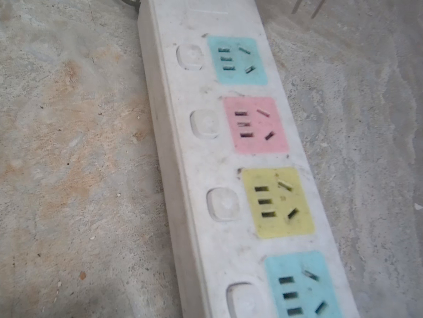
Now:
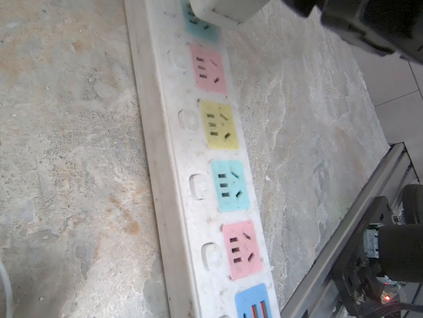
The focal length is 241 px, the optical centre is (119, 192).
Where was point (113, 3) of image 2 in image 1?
hidden
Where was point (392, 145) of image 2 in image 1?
out of view
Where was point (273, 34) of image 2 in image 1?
[366, 12]
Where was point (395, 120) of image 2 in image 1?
out of view
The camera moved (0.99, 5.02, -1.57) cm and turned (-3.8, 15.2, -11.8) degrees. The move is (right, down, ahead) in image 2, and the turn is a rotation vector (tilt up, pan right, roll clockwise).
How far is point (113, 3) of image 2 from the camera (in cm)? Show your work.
Same point in image 1: hidden, so can't triangulate
Depth ≈ 19.2 cm
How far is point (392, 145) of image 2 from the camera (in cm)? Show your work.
Same point in image 1: out of view, so can't triangulate
Depth ≈ 48.6 cm
